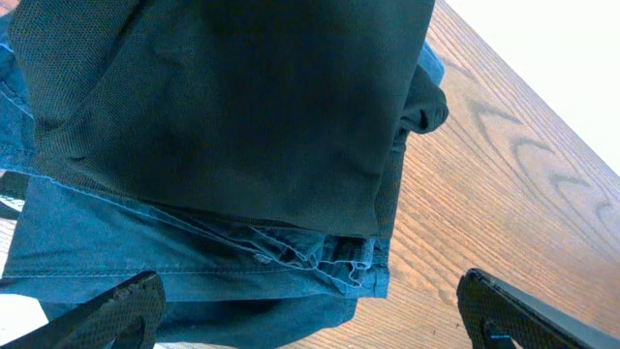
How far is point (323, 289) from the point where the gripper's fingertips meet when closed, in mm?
142

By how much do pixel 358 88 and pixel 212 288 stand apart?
0.150m

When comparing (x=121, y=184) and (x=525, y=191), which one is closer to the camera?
(x=121, y=184)

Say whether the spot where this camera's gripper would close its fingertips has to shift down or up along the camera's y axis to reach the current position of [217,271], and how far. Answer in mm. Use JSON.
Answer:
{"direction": "down", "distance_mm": 26}

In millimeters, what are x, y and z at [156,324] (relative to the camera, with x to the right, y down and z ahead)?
(-46, 44, 92)

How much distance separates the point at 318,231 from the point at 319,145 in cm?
5.5

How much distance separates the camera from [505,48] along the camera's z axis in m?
0.435

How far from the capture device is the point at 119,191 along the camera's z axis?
15.3 cm

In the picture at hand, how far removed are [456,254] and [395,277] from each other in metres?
0.098

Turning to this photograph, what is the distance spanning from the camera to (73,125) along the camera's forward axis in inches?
5.23

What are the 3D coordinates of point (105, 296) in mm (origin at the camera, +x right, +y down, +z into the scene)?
(-48, 28, 72)

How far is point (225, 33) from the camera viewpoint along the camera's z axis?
154 mm

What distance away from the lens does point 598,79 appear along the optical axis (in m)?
0.413

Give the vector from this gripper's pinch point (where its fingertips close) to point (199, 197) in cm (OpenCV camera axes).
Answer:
(-6.2, -2.1, 7.9)

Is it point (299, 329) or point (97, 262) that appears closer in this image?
point (97, 262)

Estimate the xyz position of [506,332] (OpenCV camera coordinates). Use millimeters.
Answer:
(46, 38, 74)

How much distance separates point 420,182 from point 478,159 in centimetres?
10.7

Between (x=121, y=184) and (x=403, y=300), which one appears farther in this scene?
(x=403, y=300)

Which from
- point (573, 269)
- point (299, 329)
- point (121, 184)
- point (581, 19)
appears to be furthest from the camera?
point (573, 269)

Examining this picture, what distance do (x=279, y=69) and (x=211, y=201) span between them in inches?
3.22

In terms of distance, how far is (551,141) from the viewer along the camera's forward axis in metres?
0.493

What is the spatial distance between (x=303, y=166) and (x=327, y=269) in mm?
83

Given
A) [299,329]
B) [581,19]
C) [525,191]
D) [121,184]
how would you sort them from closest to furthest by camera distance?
[121,184] → [299,329] → [581,19] → [525,191]

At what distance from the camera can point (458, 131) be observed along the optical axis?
408mm

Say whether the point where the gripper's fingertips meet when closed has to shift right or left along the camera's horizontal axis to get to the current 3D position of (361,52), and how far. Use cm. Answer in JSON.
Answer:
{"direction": "right", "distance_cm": 2.9}

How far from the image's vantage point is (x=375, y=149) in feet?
0.637

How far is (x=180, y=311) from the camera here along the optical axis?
0.656 feet
